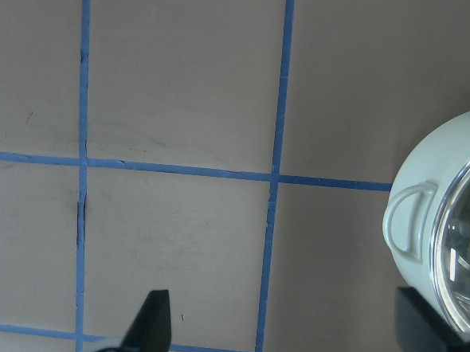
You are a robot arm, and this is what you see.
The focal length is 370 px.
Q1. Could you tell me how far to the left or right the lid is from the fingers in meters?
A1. right by 0.222

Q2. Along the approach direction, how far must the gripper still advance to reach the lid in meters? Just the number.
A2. 0.231

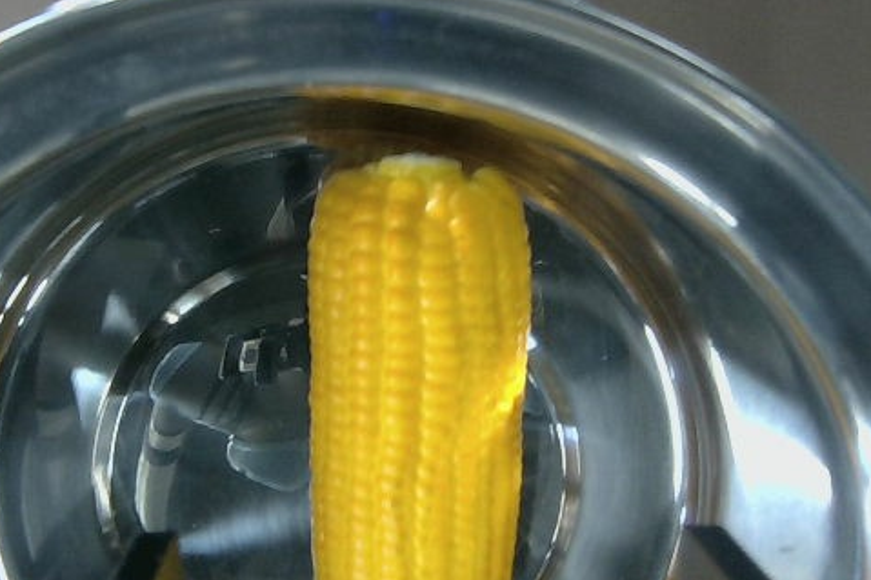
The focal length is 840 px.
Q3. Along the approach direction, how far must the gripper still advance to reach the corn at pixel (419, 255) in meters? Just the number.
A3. 0.024

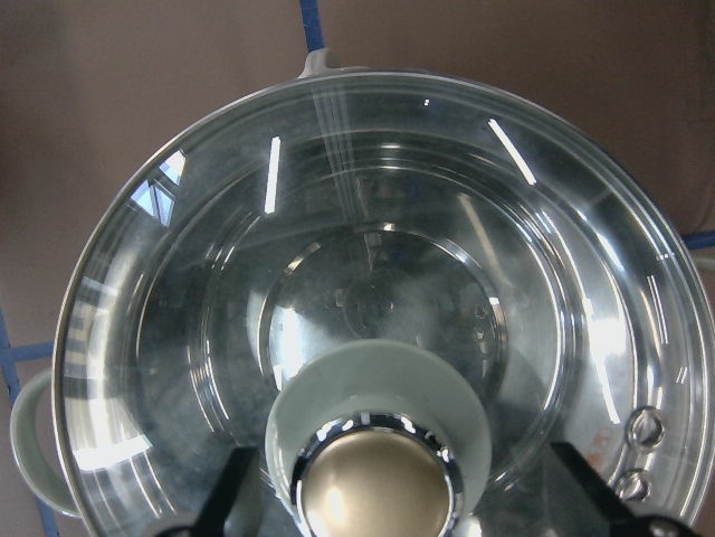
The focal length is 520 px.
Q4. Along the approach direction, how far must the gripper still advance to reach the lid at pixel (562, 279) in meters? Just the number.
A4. 0.085

